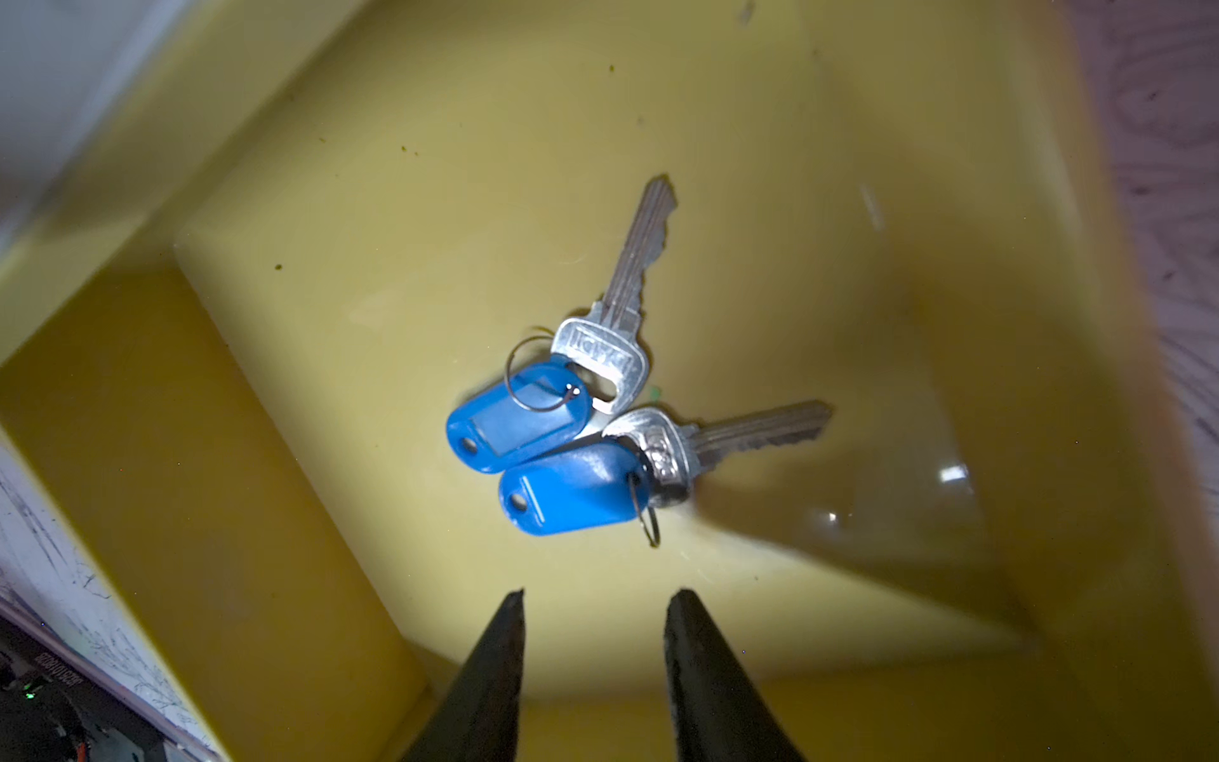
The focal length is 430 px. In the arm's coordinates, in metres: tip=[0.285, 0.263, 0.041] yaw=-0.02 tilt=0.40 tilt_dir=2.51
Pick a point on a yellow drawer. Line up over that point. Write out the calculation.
Yellow drawer: at (265, 460)
Going straight down, the gripper lands at: (635, 541)
Gap right in the picture ≈ -0.128 m
Gap up in the picture ≈ 0.008 m
Picture right, in the arm's axes = (cos(yaw), sin(yaw)) = (cos(-0.02), sin(-0.02)) = (1.000, -0.020)
Picture up, in the arm's axes = (-sin(yaw), cos(yaw)) = (0.020, 1.000)
Move = gap right × picture right + gap up × picture up = -0.128 × (1.000, -0.020) + 0.008 × (0.020, 1.000) = (-0.128, 0.011) m
New position = tip + move = (0.285, 0.263) + (-0.128, 0.011) = (0.157, 0.274) m
Distance to move = √((-0.128)² + 0.011²) = 0.128 m
Lined up before moving (within 0.02 m)? 0.128 ≥ 0.02, so no
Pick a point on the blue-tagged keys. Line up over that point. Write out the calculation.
Blue-tagged keys: at (578, 486)
Going straight down, the gripper lands at: (635, 541)
Gap right in the picture ≈ -0.015 m
Gap up in the picture ≈ 0.016 m
Picture right, in the arm's axes = (cos(yaw), sin(yaw)) = (cos(-0.02), sin(-0.02)) = (1.000, -0.020)
Picture up, in the arm's axes = (-sin(yaw), cos(yaw)) = (0.020, 1.000)
Move = gap right × picture right + gap up × picture up = -0.015 × (1.000, -0.020) + 0.016 × (0.020, 1.000) = (-0.015, 0.016) m
New position = tip + move = (0.285, 0.263) + (-0.015, 0.016) = (0.270, 0.279) m
Distance to move = √((-0.015)² + 0.016²) = 0.022 m
Lined up before moving (within 0.02 m)? 0.022 ≥ 0.02, so no
